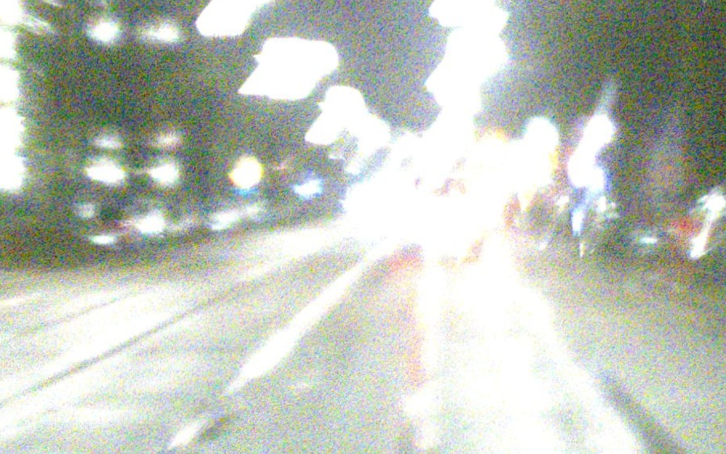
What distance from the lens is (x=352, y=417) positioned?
1872 cm

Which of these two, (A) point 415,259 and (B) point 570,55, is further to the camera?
(B) point 570,55

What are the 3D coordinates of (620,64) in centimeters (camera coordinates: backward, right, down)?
(-7409, 690, -434)

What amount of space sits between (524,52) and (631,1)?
317 cm

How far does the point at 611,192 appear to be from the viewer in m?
74.2

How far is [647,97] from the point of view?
74033 millimetres

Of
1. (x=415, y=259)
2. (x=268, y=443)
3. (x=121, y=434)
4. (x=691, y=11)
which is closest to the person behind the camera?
(x=268, y=443)

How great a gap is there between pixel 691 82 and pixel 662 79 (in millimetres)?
787

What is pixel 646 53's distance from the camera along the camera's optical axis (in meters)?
73.9

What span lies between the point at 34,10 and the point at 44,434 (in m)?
56.1

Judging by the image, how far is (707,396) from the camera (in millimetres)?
20482

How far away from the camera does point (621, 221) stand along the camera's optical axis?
75.0 meters

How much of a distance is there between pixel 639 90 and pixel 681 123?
55.3 inches

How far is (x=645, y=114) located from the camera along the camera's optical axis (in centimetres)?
7399

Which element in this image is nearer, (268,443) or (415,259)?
(268,443)

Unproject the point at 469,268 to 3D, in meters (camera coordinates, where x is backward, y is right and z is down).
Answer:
(-63.52, 2.42, 0.94)

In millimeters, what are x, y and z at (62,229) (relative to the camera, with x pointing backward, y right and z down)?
(-66947, -7204, 63)

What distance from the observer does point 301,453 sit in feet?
52.9

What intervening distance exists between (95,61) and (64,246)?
7.70 metres

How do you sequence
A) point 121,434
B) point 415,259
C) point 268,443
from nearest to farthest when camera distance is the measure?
point 268,443, point 121,434, point 415,259

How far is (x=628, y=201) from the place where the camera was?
74200 millimetres

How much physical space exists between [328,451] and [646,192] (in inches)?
2303
